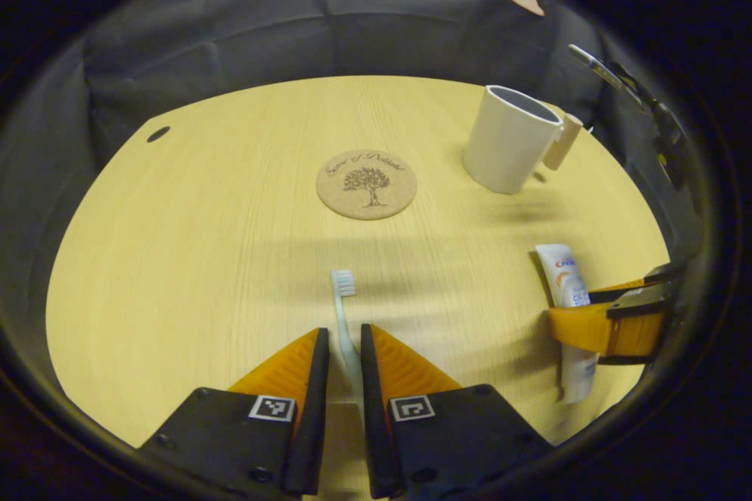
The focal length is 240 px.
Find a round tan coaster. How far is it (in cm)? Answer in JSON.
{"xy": [366, 180], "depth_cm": 21.6}
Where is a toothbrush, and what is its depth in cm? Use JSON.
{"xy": [343, 278], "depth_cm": 17.0}
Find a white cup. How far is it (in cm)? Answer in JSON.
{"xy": [518, 128], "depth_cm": 14.2}
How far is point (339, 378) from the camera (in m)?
0.129
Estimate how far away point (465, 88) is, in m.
0.379
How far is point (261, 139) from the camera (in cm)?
28.2
